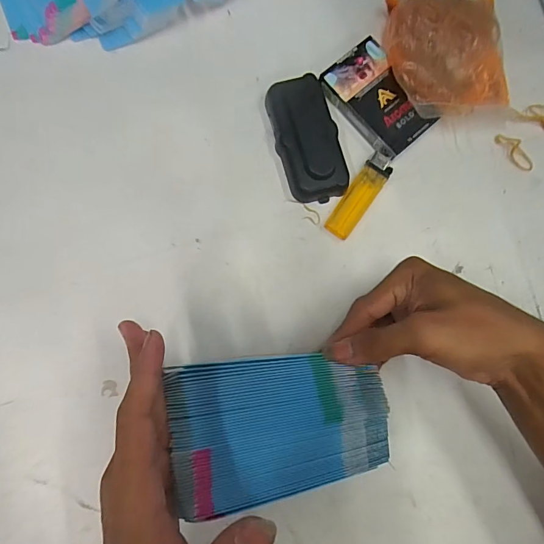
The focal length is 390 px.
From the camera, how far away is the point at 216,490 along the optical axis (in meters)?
0.250

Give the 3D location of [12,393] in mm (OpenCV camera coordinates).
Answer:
(-206, 96, 309)

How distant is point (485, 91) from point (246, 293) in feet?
0.918

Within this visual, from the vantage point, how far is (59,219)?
0.326m

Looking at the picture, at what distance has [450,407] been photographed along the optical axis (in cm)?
32.4

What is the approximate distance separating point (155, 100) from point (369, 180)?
198mm

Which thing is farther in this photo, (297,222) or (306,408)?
(297,222)

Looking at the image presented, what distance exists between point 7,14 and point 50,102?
0.090m

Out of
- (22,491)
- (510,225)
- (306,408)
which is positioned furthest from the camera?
(510,225)

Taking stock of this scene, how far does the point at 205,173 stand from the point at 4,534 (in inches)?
12.64

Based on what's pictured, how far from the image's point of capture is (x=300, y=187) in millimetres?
330

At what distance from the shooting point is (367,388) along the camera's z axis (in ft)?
0.872

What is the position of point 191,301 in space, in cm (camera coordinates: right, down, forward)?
(-6.7, 2.5, 32.4)

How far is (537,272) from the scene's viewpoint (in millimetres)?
345

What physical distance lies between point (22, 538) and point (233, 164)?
336mm

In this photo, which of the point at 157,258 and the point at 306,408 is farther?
the point at 157,258

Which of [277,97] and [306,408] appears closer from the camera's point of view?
[306,408]

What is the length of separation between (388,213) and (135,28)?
0.271 metres

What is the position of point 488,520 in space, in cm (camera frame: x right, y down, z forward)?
(17.4, 19.9, 31.3)

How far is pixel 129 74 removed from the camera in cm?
33.5

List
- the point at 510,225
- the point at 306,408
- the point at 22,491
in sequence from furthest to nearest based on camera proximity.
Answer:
the point at 510,225 → the point at 22,491 → the point at 306,408

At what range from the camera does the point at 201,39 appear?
13.71 inches

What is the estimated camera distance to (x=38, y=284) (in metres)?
0.322
